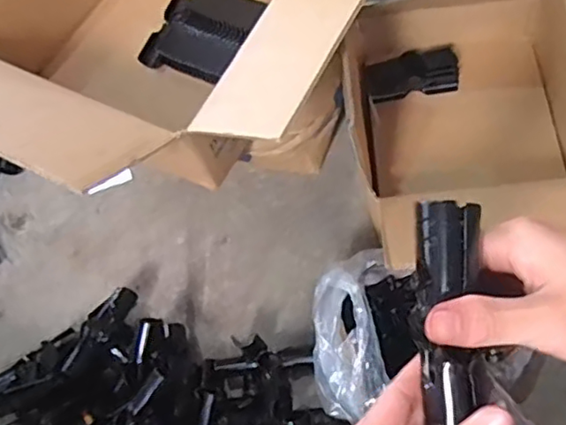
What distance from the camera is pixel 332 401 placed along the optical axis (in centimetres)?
69.8

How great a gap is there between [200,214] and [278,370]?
0.267m

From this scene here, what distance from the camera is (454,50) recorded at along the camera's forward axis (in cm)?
91.5

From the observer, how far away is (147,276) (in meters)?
0.909

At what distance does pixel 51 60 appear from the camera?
919mm

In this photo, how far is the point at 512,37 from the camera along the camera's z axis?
2.948 feet

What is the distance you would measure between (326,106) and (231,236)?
9.00 inches

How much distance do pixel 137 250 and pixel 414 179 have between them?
1.344 ft

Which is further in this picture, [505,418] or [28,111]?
[28,111]

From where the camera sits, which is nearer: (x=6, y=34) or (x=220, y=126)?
(x=220, y=126)

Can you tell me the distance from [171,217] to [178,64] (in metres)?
0.219

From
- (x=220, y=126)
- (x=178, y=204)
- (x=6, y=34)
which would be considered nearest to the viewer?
(x=220, y=126)

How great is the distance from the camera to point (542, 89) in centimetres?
85.4

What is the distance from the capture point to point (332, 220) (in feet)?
2.895

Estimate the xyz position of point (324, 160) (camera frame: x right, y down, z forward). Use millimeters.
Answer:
(64, -77, 920)

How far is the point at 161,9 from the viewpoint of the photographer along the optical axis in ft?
3.056

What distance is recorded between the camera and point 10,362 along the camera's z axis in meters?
0.897

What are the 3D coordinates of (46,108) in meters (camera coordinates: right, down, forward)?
(-0.238, -0.107, 0.699)

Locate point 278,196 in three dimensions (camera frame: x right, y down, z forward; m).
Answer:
(-0.003, -0.023, 0.928)

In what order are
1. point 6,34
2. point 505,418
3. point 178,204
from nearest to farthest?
point 505,418
point 6,34
point 178,204

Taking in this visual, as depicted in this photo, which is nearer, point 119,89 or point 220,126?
point 220,126

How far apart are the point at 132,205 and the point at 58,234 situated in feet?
0.361

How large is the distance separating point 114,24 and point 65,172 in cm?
40.7
